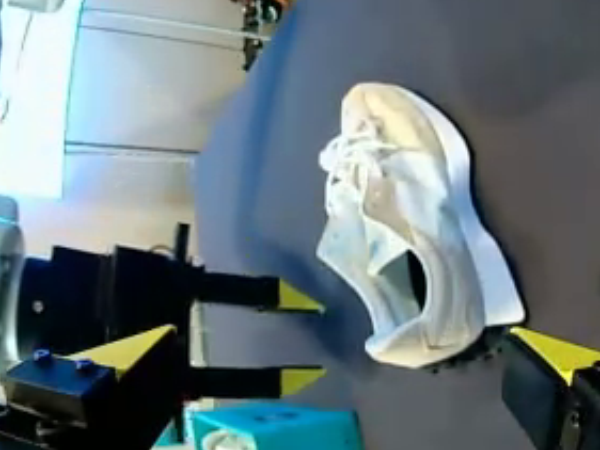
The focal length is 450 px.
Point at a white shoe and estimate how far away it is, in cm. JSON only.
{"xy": [406, 242], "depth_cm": 32.3}
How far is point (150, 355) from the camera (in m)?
0.092
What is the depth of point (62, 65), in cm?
164.4
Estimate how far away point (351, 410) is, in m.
0.521
